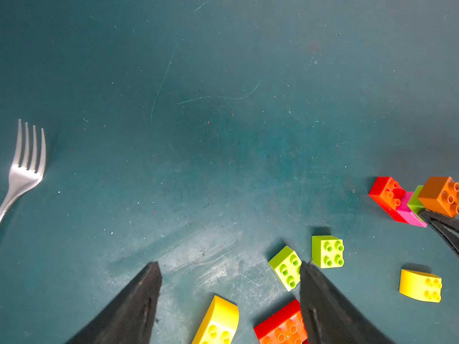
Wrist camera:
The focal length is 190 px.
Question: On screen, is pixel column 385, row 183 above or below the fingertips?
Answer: Above

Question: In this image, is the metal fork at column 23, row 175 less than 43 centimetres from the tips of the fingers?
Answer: Yes

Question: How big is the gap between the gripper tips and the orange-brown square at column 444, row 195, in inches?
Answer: 10.1 inches

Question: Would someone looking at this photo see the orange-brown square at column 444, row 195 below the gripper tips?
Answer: No

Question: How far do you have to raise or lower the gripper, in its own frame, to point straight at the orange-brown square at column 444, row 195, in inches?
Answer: Down by 1.3 inches

